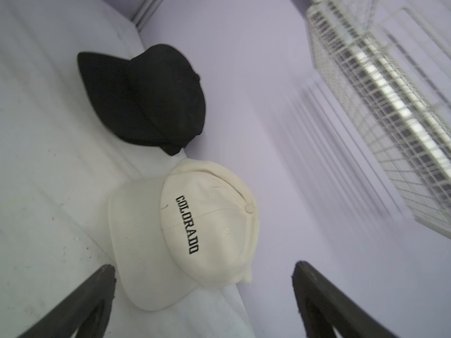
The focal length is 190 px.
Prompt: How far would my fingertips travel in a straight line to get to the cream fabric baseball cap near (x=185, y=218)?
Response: 19 cm

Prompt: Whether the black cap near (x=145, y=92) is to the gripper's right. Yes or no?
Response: no

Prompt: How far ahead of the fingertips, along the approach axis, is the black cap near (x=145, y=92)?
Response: 29 cm

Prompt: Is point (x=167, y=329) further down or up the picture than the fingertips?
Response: down

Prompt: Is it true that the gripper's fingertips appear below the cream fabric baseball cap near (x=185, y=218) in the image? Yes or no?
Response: yes

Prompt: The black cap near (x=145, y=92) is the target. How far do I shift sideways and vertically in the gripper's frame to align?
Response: 11 cm left / 5 cm up

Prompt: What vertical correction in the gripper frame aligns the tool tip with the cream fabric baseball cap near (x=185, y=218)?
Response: 11 cm down

